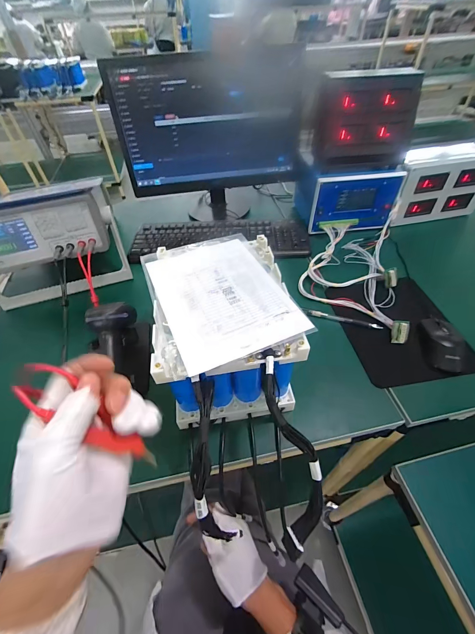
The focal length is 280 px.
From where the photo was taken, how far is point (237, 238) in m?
0.459

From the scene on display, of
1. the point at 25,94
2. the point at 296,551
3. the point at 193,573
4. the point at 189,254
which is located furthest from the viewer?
the point at 25,94

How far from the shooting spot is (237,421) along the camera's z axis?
1.392 feet

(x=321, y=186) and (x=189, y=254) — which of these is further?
(x=321, y=186)

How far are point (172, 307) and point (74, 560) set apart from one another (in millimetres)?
247

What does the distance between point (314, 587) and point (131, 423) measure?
38.4 cm

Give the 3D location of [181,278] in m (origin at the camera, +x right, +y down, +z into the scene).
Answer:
(-0.079, -0.055, 0.402)

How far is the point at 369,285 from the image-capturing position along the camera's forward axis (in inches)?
23.68

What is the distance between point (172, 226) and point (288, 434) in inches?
24.44

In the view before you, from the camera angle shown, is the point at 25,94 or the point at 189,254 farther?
the point at 25,94

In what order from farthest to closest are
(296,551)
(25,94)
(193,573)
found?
(25,94), (193,573), (296,551)

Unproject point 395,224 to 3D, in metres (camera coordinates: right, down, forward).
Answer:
(0.411, -0.241, 0.737)

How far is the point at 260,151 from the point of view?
0.750 metres

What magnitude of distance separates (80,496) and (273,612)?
34.8 centimetres

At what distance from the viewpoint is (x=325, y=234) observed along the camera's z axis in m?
0.706

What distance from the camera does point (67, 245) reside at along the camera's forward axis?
0.533 m

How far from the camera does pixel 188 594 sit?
474 mm

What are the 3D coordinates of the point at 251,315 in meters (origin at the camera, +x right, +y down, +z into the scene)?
(0.018, -0.002, 0.347)

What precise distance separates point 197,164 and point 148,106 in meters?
0.159

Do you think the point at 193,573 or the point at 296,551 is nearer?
the point at 296,551

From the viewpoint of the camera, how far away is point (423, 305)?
0.558 meters

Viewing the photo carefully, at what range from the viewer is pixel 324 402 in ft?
1.503

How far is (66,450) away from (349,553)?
0.887m
